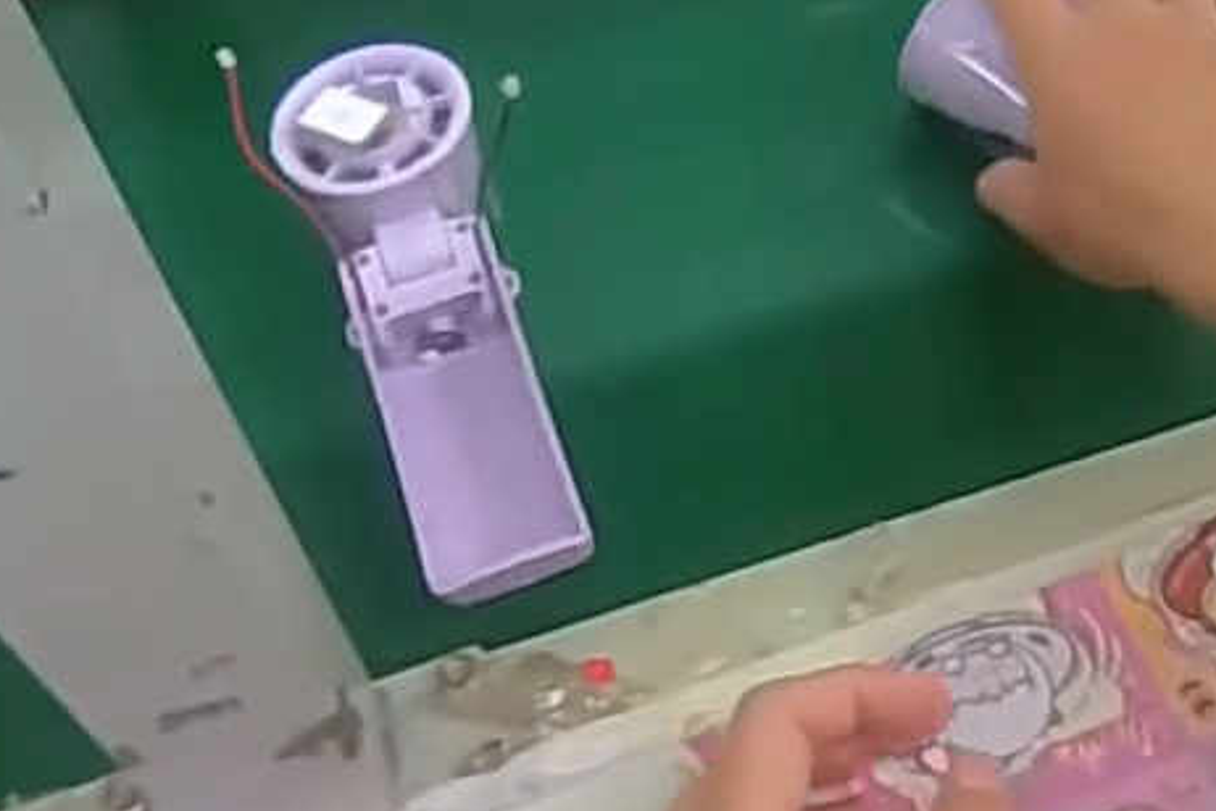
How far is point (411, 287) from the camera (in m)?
0.449
